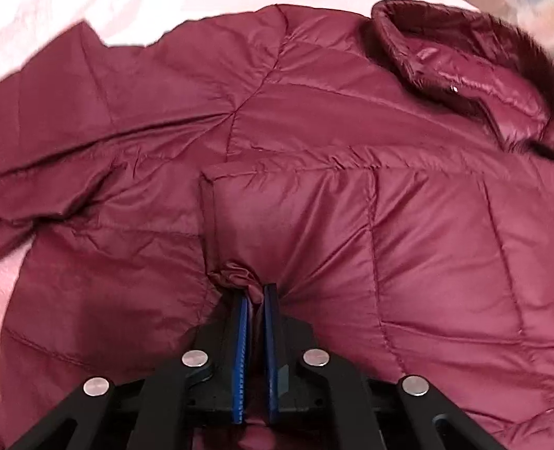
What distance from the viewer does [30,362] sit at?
0.083 metres

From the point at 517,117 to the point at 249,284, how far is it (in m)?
0.251

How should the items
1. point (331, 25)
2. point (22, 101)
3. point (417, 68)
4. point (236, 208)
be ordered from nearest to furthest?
1. point (236, 208)
2. point (22, 101)
3. point (417, 68)
4. point (331, 25)

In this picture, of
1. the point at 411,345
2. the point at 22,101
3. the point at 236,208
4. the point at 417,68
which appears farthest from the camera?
the point at 417,68

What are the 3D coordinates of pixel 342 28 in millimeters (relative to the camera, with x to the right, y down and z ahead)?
(53, -148, 211)

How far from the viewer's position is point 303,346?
0.083 metres

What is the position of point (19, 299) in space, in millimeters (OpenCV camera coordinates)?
(-101, 31, 95)

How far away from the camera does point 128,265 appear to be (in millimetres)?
110

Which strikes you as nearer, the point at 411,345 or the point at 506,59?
the point at 411,345

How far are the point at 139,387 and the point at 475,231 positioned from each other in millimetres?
136

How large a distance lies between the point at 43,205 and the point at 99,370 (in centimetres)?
7.5

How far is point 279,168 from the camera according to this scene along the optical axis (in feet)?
0.432

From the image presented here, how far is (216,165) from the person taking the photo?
132 mm

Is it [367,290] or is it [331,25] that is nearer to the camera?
[367,290]

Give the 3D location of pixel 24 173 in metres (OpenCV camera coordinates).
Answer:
(-0.123, -0.024, 0.122)

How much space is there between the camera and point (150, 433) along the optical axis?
49mm

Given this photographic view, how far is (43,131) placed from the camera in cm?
13.3

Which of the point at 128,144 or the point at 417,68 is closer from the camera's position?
the point at 128,144

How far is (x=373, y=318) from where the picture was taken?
0.105 meters

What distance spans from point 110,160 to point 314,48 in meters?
0.151

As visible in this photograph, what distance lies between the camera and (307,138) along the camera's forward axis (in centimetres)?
15.2

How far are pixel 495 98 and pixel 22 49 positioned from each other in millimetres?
418

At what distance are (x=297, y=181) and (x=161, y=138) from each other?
69 mm
